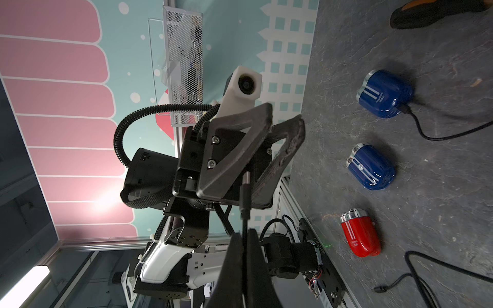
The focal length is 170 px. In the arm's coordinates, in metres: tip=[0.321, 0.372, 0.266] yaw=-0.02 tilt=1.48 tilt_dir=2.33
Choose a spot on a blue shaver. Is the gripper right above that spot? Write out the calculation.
Blue shaver: at (384, 95)
Going straight down, the gripper lands: right of the image
Gap right in the image ≈ -0.079 m
Gap up in the image ≈ 0.169 m
Image right, in the arm's axes = (cos(yaw), sin(yaw)) = (cos(-0.02), sin(-0.02)) = (1.000, -0.020)
Image up, in the arm's axes = (-sin(yaw), cos(yaw)) = (0.020, 1.000)
Move = gap right × image right + gap up × image up = -0.079 × (1.000, -0.020) + 0.169 × (0.020, 1.000) = (-0.076, 0.171) m
New position = tip + move = (0.321, 0.372) + (-0.076, 0.171) = (0.245, 0.543) m
Length of the move = √((-0.076)² + 0.171²) = 0.187 m
Lined up (within 0.02 m)? 0.187 ≥ 0.02, so no
